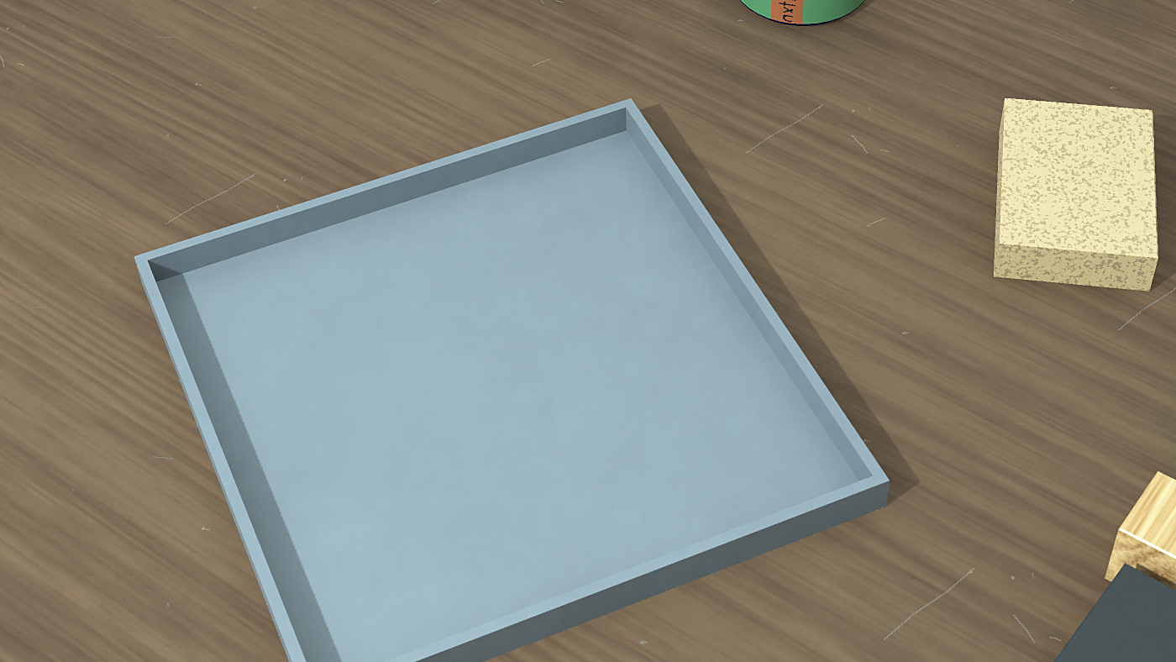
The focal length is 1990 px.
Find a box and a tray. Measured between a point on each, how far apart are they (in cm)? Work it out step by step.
Box: pixel (1076, 195), depth ≈ 105.8 cm
Tray: pixel (498, 396), depth ≈ 101.1 cm
Offset in the image plane ≈ 32.4 cm
Depth offset = 105.8 - 101.1 = 4.7 cm
Total distance = sqrt(offset in the image plane^2 + depth offset^2) = sqrt(32.4^2 + 4.7^2) = 32.7 cm
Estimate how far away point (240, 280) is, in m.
1.071
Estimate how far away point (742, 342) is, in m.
1.029
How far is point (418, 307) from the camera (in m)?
1.053
